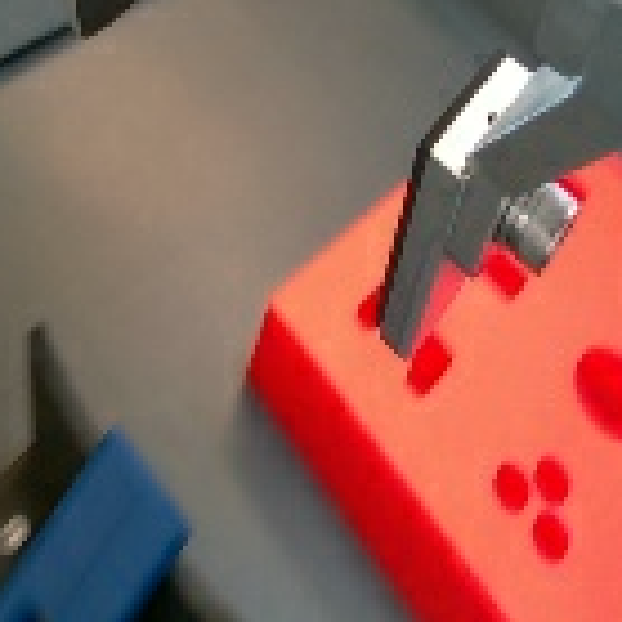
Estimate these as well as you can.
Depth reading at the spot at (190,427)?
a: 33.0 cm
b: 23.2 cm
a
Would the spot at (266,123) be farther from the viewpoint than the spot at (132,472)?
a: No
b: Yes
b
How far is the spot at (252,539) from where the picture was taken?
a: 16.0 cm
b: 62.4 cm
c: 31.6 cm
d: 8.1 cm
c
